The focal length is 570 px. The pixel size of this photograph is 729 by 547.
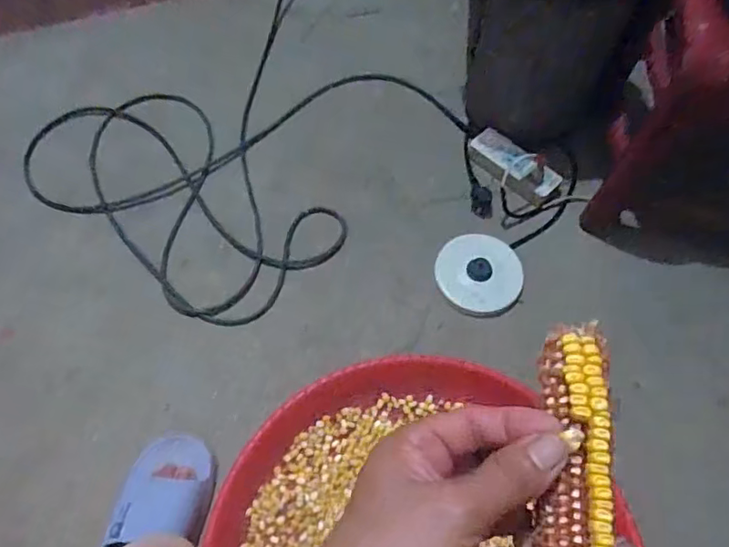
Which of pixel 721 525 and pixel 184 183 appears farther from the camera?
pixel 184 183

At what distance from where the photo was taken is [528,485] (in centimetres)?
23.5

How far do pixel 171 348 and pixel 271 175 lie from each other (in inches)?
12.08

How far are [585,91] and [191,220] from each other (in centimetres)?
62.9

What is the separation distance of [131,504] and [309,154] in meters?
0.549

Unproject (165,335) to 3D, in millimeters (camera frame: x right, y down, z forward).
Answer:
(-267, 84, 762)

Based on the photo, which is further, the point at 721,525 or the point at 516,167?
the point at 516,167

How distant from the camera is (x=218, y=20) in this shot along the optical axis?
1053mm

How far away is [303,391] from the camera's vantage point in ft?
2.220

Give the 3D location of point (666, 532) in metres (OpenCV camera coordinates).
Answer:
(0.366, 0.314, 0.690)

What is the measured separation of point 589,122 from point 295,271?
0.508 meters

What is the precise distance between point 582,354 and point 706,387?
1.961 feet

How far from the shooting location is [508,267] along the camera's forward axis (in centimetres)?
80.8

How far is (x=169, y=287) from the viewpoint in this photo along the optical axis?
0.794m

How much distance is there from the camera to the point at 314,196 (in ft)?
2.851

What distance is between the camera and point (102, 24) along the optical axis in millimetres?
1064

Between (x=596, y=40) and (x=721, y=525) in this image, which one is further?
(x=596, y=40)

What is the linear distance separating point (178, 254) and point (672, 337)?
696 mm

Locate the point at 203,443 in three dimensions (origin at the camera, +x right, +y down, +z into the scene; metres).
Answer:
(-0.198, 0.209, 0.698)

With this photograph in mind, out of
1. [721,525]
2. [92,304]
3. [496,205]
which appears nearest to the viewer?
[721,525]

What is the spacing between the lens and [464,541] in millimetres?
215

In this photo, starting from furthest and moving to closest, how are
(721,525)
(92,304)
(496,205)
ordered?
(496,205) → (92,304) → (721,525)

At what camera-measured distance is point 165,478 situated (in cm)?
65.4
